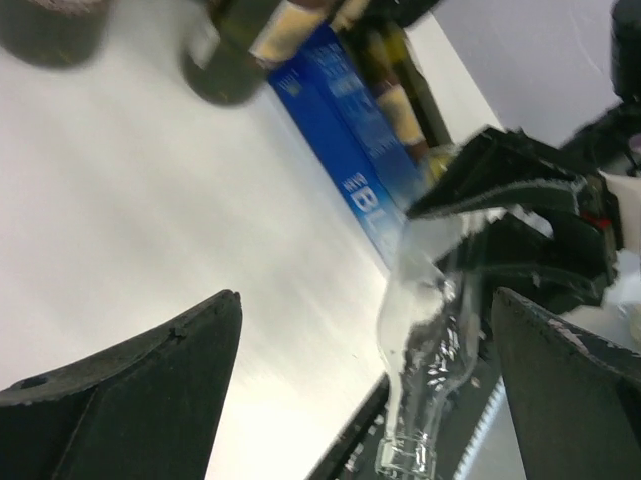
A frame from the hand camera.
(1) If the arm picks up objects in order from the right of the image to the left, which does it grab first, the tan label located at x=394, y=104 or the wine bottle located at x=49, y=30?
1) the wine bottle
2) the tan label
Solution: 2
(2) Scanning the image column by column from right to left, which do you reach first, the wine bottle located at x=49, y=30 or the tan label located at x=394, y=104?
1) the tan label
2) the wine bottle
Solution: 1
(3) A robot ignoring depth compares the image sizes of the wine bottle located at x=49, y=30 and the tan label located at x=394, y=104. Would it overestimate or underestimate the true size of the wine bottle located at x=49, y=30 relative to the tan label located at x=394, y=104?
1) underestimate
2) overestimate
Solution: 2
